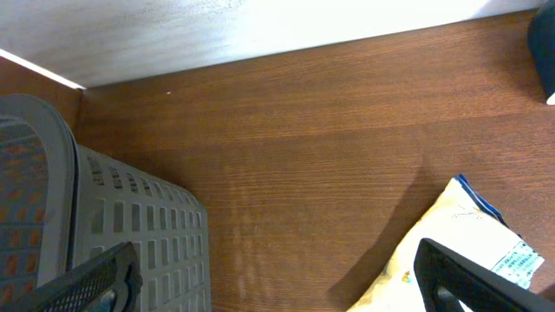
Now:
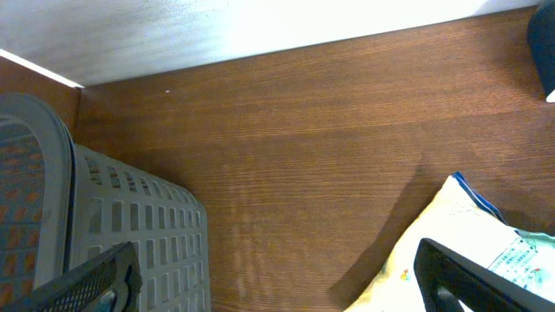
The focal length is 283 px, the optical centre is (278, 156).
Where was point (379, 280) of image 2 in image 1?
[380, 281]
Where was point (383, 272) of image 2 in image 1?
[385, 274]
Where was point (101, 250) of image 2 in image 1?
[103, 250]
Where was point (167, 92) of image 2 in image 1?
[169, 93]
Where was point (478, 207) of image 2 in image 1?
[480, 210]
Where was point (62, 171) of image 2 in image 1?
[65, 171]
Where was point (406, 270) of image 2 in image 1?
[407, 272]
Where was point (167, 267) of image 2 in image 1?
[168, 268]
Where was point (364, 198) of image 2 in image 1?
[365, 200]
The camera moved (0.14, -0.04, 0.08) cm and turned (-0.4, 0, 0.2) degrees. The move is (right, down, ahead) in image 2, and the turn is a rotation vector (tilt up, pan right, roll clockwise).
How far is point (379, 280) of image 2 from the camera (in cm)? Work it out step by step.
In image 1: (380, 281)
Lens distortion: small
Without the rotation = (380, 281) rotated by (0.4, 0, -0.2) degrees = (380, 278)
Parallax in y = 278 − 280 = -2 px, too small to triangulate
Estimated depth ≈ 34.9 cm
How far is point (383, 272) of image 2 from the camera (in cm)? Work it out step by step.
In image 1: (385, 274)
Lens distortion: small
Without the rotation = (385, 274) rotated by (0.4, 0, -0.2) degrees = (385, 271)
Parallax in x = 385 − 383 = 2 px, too small to triangulate
Estimated depth ≈ 35.2 cm
